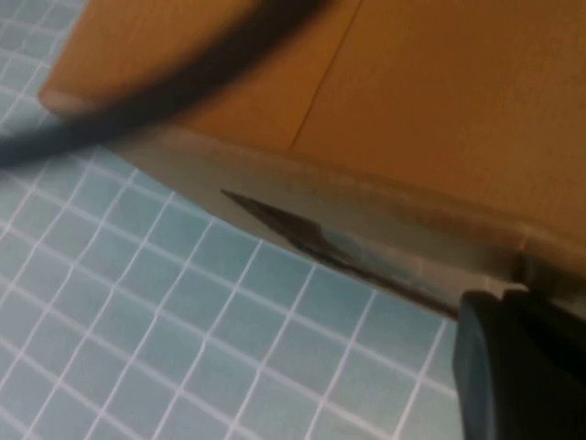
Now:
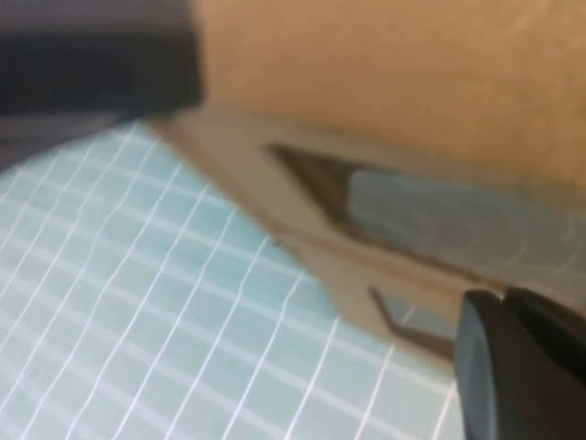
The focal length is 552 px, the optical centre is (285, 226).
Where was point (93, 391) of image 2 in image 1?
[96, 238]
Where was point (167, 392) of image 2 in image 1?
[180, 234]
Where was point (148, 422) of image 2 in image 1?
[160, 262]
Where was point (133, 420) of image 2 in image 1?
[142, 261]
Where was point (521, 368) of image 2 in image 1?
on the gripper
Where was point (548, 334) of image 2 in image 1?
on the gripper
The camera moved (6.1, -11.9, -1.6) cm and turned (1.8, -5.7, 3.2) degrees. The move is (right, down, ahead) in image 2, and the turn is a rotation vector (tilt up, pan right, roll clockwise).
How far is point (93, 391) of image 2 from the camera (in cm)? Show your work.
In image 1: (96, 238)
Lens distortion: small
Without the rotation = (96, 238) rotated by (-1.8, 5.7, -3.2) degrees = (157, 264)
Shift in y = 264 − 391 = -127 px
Pixels from centre = 264 − 226 = 38 px
Depth = (focal length × move down − pixels from centre × move ahead) / shift = (552 × (-11.9) − 38 × (-1.6)) / (-127) = (-6568.8 − (-60.8)) / (-127) = -6508 / (-127) = 51.2 cm
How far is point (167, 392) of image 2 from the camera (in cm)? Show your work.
In image 1: (180, 234)
Lens distortion: small
Without the rotation = (180, 234) rotated by (-1.8, 5.7, -3.2) degrees = (237, 255)
Shift in y = 255 − 392 = -137 px
Pixels from centre = 255 − 226 = 29 px
Depth = (focal length × move down − pixels from centre × move ahead) / shift = (552 × (-11.9) − 29 × (-1.6)) / (-137) = (-6568.8 − (-46.4)) / (-137) = -6522.4 / (-137) = 47.6 cm
